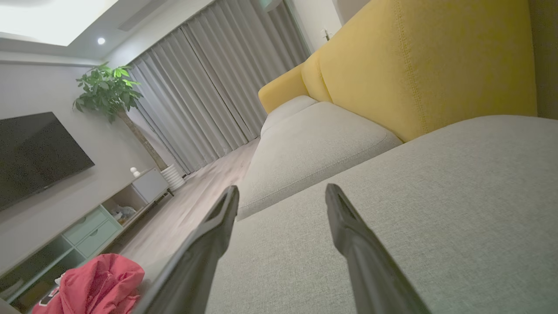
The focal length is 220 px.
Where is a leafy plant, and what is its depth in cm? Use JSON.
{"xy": [109, 87], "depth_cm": 272.4}
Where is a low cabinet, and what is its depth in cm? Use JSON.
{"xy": [109, 214], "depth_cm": 209.0}
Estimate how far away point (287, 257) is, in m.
0.303
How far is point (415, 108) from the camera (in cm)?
52.9
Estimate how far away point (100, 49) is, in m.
3.066
